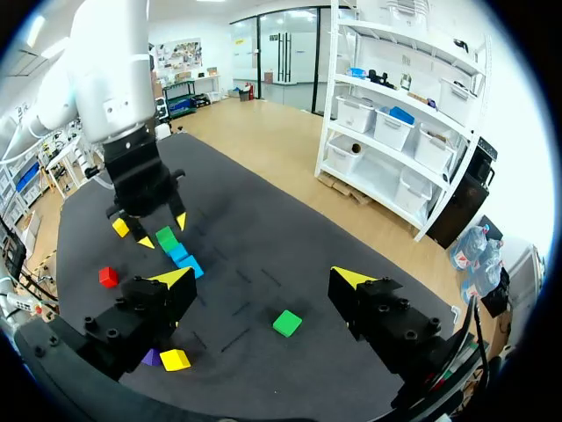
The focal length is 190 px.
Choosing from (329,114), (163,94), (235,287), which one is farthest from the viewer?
(163,94)

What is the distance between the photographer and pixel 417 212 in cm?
113.3

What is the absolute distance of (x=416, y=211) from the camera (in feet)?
3.592

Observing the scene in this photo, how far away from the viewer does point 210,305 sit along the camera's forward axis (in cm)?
25.9

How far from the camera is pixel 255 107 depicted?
3189mm

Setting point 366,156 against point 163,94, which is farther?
point 163,94

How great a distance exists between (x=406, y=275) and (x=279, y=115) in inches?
120.00

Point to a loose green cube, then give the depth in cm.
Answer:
(288, 322), 21.9 cm

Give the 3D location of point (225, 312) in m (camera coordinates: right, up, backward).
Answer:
(-0.070, -0.170, -0.253)

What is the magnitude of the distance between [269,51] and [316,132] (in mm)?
2118

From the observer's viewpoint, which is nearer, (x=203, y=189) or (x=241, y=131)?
(x=203, y=189)

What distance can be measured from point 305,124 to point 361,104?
5.444ft

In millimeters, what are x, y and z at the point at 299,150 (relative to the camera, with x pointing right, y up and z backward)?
(336, 614, -2029)

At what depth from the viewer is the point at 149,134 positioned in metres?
0.178

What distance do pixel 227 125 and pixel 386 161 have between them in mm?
2179

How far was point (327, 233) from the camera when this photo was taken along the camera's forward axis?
1.201 ft

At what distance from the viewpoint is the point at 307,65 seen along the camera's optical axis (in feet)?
8.256

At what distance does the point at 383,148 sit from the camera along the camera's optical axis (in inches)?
41.86
